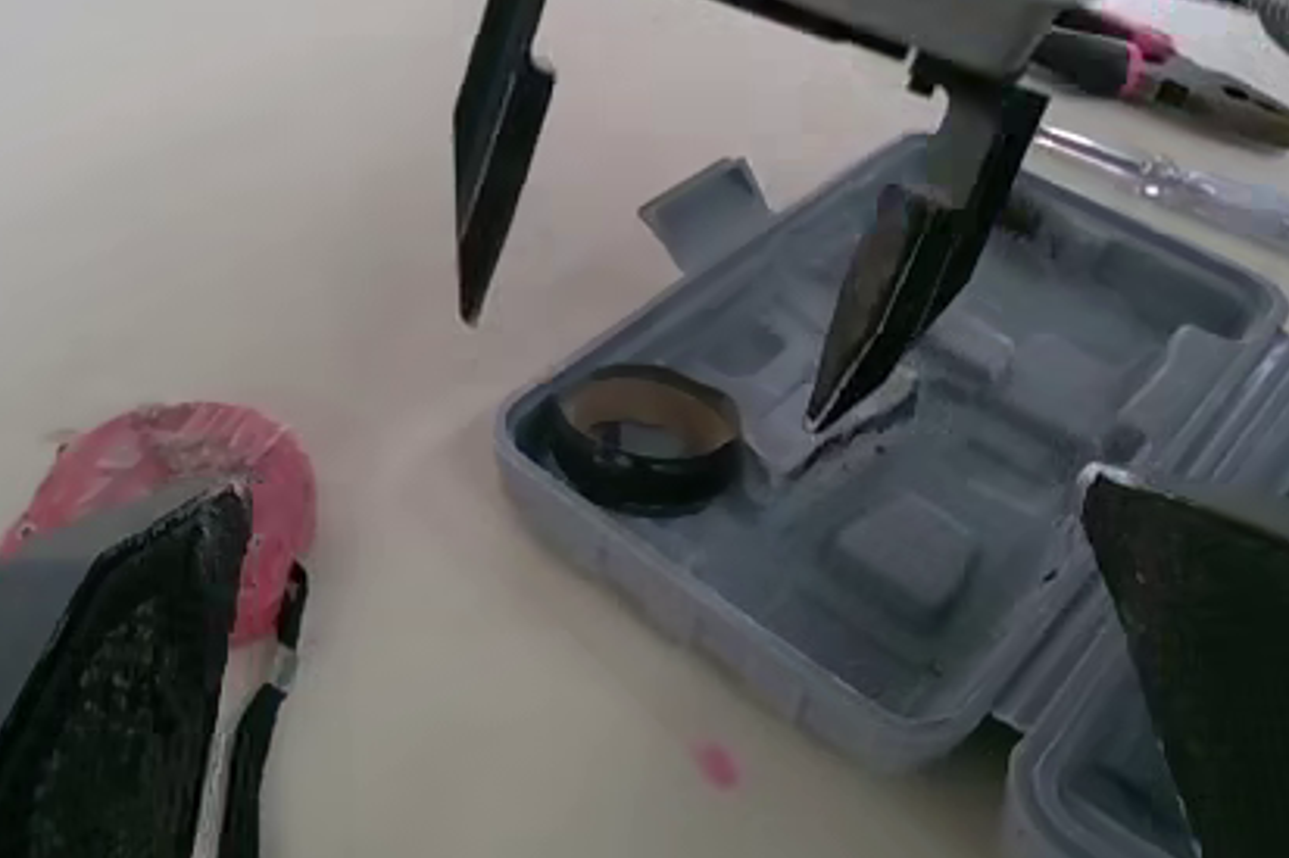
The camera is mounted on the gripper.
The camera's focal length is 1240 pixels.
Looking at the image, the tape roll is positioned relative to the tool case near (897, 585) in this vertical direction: up.
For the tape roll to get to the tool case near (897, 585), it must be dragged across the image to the right.
